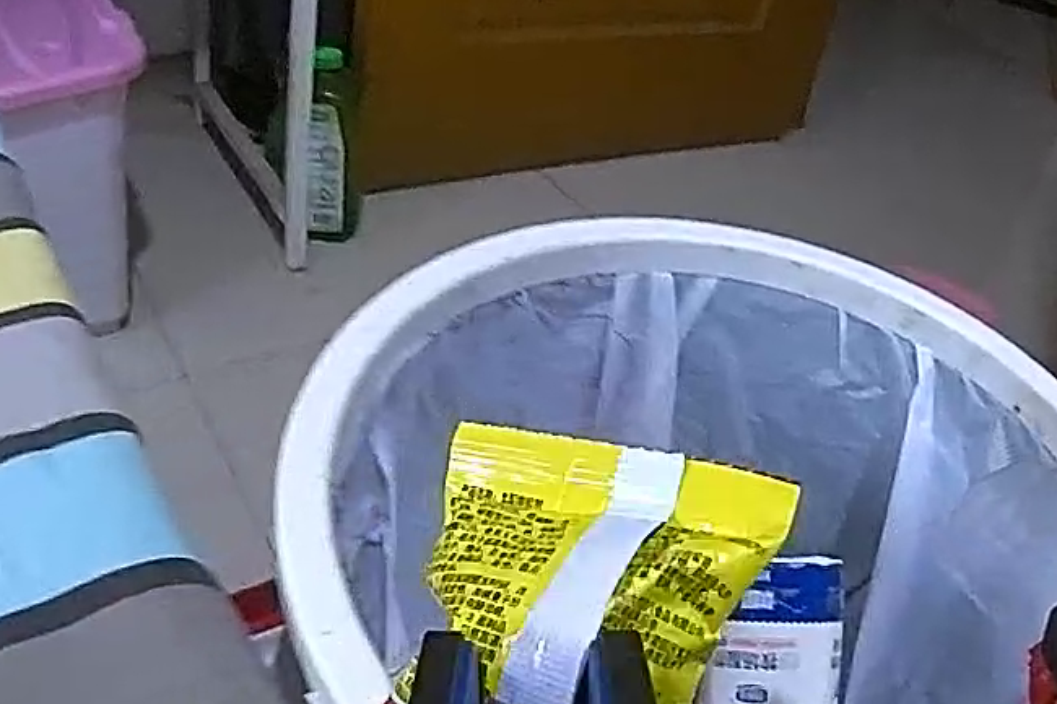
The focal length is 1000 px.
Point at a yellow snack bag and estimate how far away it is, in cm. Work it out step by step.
Position in the image: (563, 535)
Edge pixels: (428, 561), (724, 620)
Size in pixels = sqrt((724 - 428)^2 + (620 - 561)^2) = 302 px
Real size: about 4.2 cm
Depth = focal length * real size / size in pixels = 1000 * 4.2 / 302 = 13.9 cm
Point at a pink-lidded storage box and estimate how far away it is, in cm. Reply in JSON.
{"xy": [39, 36], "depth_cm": 82.3}
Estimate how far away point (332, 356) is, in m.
0.25
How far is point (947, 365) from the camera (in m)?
0.31
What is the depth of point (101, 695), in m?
0.18
